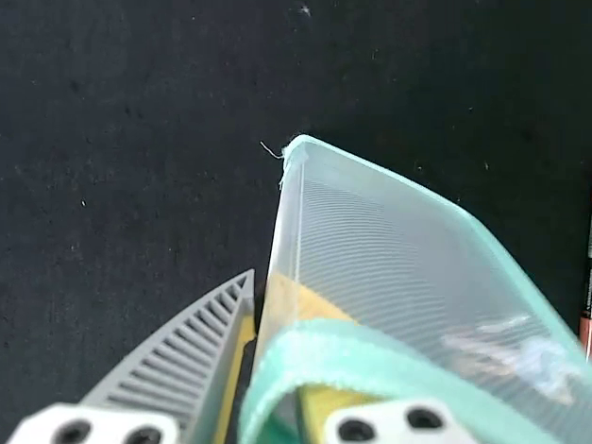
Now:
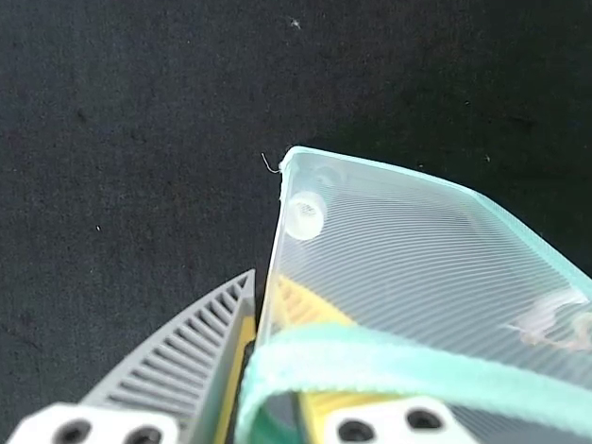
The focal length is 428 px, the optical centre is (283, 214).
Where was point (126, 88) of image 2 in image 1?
[125, 59]
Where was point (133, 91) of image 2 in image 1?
[131, 63]
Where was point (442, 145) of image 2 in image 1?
[442, 148]
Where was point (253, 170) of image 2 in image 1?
[250, 157]
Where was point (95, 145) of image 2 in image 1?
[87, 117]
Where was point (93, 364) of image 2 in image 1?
[67, 343]
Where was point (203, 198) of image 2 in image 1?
[196, 182]
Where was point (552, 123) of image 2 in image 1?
[552, 136]
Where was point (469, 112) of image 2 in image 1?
[472, 118]
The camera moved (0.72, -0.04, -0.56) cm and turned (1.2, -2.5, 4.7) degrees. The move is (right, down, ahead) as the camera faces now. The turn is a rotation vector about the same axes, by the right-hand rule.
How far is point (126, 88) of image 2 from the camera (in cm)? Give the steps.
In image 1: (125, 59)
Lens distortion: small
Without the rotation = (125, 59) rotated by (-1.2, 2.5, -4.7) degrees = (135, 84)
Shift in x = 135 − 126 = 9 px, too small to triangulate
Depth by eye ≈ 25.2 cm
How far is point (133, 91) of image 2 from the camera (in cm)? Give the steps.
In image 1: (131, 63)
Lens distortion: small
Without the rotation = (131, 63) rotated by (-1.2, 2.5, -4.7) degrees = (141, 87)
Shift in x = 141 − 133 = 8 px, too small to triangulate
Depth by eye ≈ 25.3 cm
